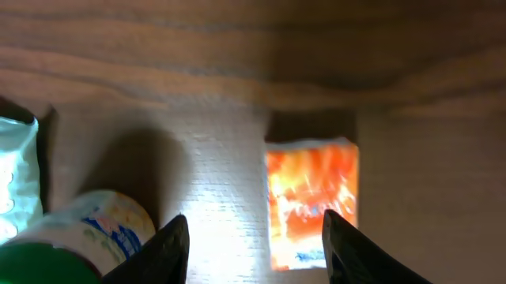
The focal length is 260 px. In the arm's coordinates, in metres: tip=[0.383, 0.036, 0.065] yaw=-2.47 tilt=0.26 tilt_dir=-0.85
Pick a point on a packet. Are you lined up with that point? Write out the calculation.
Packet: pixel (311, 166)
Where the gripper would land: (252, 174)
Offset right in the image ≈ 0.031 m
Offset up in the image ≈ 0.015 m
Image right, in the arm's axes = (cos(yaw), sin(yaw)) = (cos(-2.47), sin(-2.47)) = (-0.783, -0.622)
Image up, in the arm's axes = (-sin(yaw), cos(yaw)) = (0.622, -0.783)
Move = offset right · image right + offset up · image up = 0.031 · (-0.783, -0.622) + 0.015 · (0.622, -0.783) = (-0.015, -0.031) m
New position = tip + move = (0.383, 0.036) + (-0.015, -0.031) = (0.368, 0.005) m
Distance to move = √((-0.015)² + (-0.031)²) = 0.034 m
Lined up (within 0.02 m)? 0.034 ≥ 0.02, so no
